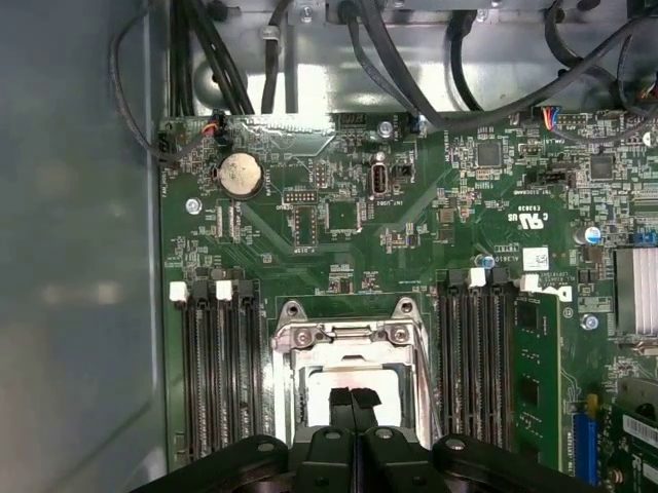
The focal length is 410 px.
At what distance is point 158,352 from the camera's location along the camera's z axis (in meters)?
0.19

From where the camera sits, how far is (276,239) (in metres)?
0.20

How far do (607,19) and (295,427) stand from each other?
0.27m

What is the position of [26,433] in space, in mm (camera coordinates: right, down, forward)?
(-79, 48, 106)

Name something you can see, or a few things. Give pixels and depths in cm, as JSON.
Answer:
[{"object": "green circuit board", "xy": [339, 184], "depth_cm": 20.0}]

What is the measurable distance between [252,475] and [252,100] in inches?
7.05

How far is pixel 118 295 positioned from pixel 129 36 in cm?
10.9

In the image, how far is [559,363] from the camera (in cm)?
16.8

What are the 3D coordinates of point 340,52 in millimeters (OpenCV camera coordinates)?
(8, -105, 214)

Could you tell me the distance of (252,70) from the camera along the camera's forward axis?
21.6 centimetres

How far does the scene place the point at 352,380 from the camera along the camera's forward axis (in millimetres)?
190

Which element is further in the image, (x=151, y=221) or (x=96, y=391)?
(x=151, y=221)

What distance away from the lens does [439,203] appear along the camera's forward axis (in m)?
0.20

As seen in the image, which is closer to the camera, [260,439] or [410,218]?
[260,439]

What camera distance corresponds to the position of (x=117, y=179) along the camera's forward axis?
0.16 m

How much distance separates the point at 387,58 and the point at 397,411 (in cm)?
15.3

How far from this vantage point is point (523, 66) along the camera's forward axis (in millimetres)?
217

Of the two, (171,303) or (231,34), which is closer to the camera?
(171,303)
